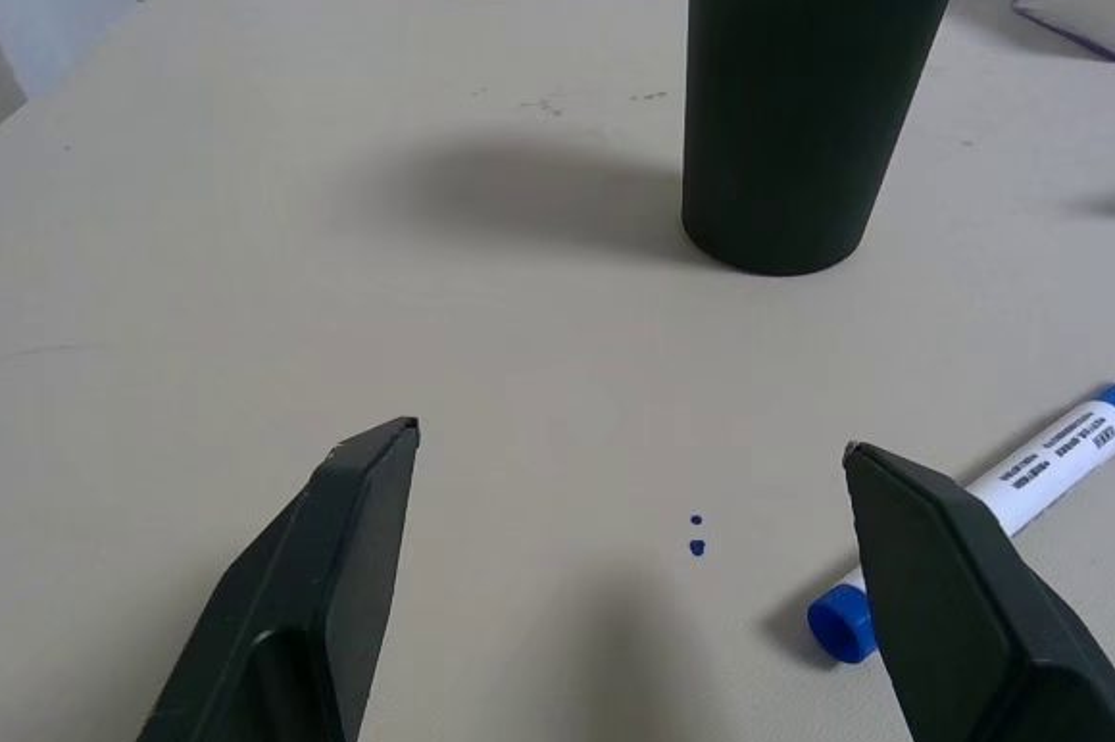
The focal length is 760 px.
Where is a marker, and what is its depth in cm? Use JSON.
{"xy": [1035, 477], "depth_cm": 17.0}
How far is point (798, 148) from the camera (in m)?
0.200
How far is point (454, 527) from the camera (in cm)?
18.1
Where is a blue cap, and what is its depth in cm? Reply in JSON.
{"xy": [839, 618], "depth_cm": 14.5}
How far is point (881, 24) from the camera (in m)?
0.178
